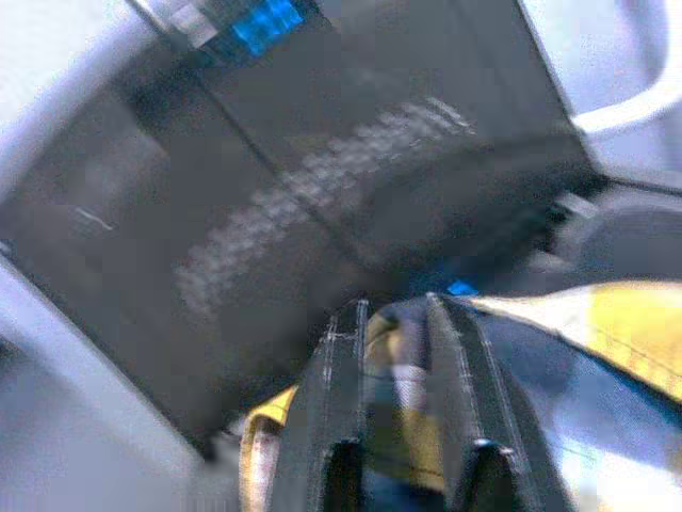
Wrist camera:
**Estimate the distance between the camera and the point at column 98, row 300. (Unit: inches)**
11.6 inches

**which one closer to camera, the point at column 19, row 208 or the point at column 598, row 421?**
the point at column 598, row 421

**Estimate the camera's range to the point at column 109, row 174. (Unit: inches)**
10.6 inches

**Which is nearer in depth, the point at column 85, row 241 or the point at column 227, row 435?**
the point at column 85, row 241

